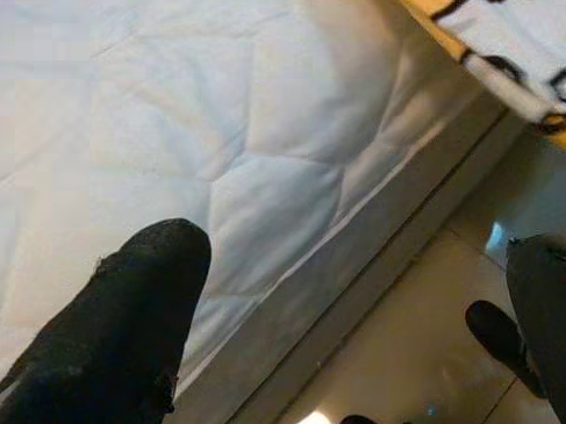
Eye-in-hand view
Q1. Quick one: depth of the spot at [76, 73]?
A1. 35.8 centimetres

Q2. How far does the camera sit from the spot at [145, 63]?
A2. 35.1 centimetres

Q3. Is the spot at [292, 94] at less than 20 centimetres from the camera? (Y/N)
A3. N

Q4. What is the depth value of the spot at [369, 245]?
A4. 50.6 centimetres

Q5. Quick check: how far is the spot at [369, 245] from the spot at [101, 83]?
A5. 30.1 centimetres

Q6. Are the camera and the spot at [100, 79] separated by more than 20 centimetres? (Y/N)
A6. Y

